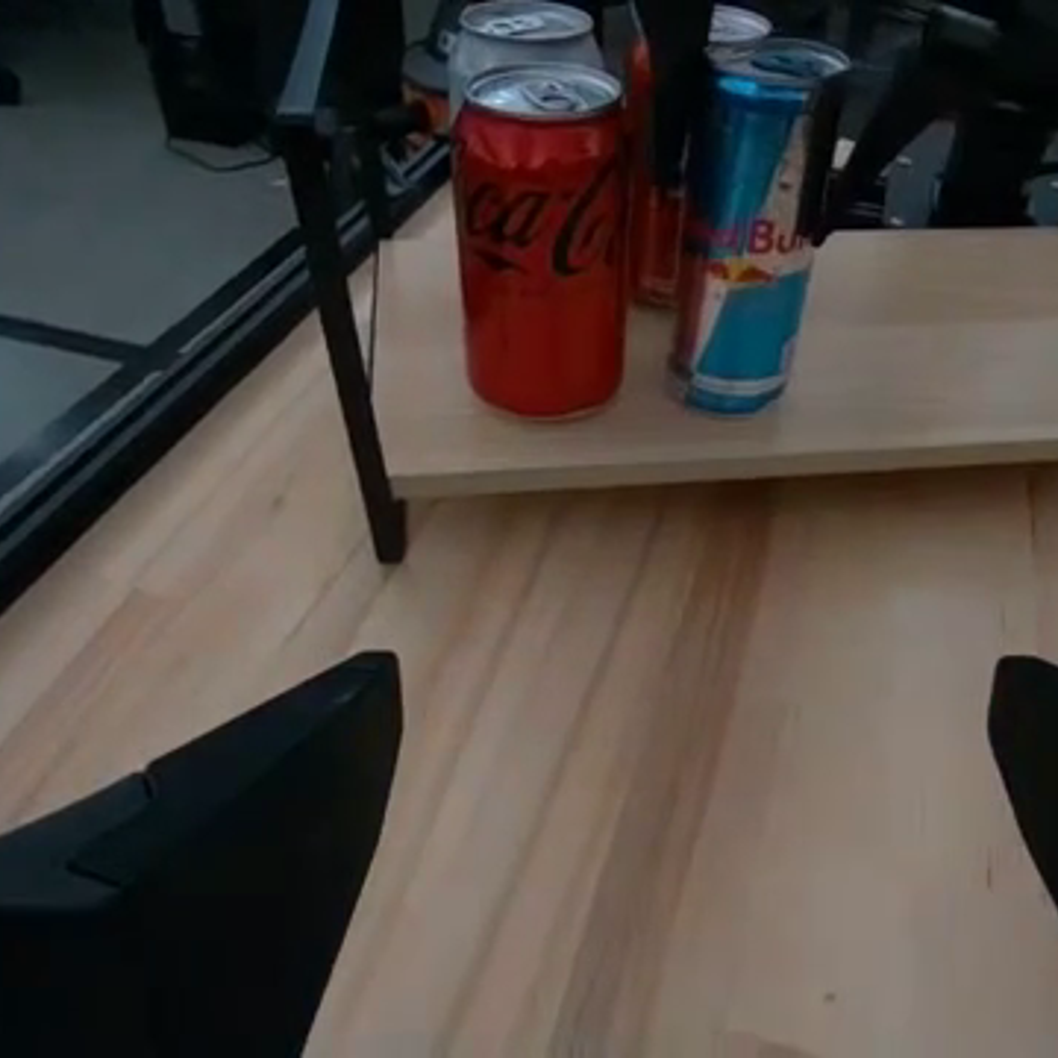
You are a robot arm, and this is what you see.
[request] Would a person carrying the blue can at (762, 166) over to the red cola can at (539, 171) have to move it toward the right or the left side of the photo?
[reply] left
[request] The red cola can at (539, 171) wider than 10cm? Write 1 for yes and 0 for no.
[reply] 0
